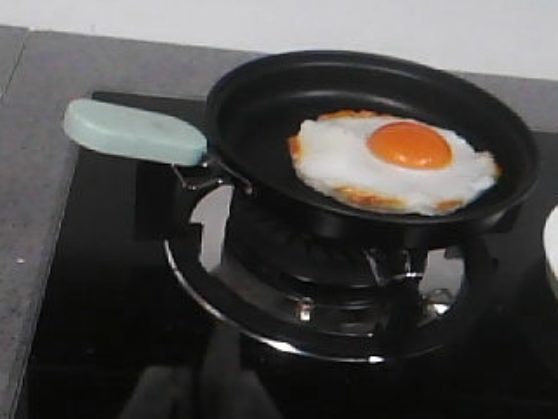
Checking: how far is the surface at column 47, row 192 from my camera right now?

0.498 m

Please compute the straight-line distance between the surface at column 9, row 272 and the surface at column 42, row 30.

0.306 m

What's the depth to the surface at column 345, row 270?

0.422 m

which is nearer, the surface at column 9, row 272 or the surface at column 209, row 374

the surface at column 209, row 374

Is the surface at column 362, row 244 nearer to the point the photo was taken from than the surface at column 520, row 37? Yes or no?

yes

does the camera sit more than 1 m from the surface at column 42, row 30
Yes or no?

no

